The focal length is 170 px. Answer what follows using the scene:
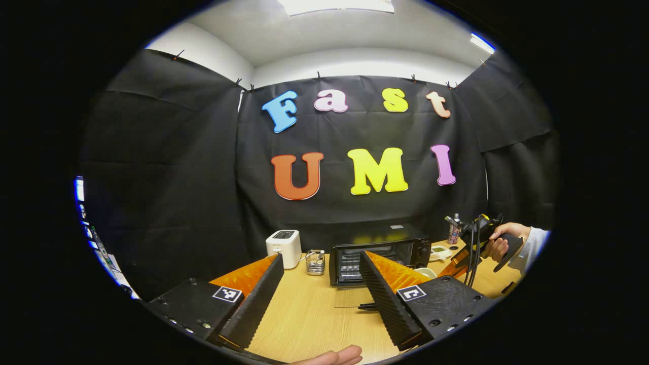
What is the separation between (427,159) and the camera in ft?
2.599

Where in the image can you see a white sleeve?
(532, 243)

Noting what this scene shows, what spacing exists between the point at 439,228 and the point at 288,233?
86.4 centimetres

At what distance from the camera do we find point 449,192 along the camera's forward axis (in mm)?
769

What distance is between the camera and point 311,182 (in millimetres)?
884

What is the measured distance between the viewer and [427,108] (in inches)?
31.84

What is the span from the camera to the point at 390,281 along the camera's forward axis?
8.4 centimetres

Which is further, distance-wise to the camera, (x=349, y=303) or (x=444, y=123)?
(x=444, y=123)

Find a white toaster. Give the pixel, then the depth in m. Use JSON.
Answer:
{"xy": [284, 247], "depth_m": 0.574}

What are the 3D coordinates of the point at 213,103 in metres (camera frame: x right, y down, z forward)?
(-0.669, -0.568, 0.697)

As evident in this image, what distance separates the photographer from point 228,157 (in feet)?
2.656

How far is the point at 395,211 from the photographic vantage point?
31.73 inches

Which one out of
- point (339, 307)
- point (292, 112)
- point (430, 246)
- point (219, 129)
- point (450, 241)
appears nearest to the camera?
point (339, 307)

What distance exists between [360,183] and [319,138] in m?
0.377

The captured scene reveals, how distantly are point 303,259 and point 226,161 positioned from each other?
2.357ft

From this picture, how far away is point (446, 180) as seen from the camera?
76.5cm

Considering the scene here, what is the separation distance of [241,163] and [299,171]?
0.360 metres

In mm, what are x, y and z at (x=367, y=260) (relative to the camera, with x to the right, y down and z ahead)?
(38, 74, 122)

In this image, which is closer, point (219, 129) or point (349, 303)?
point (349, 303)
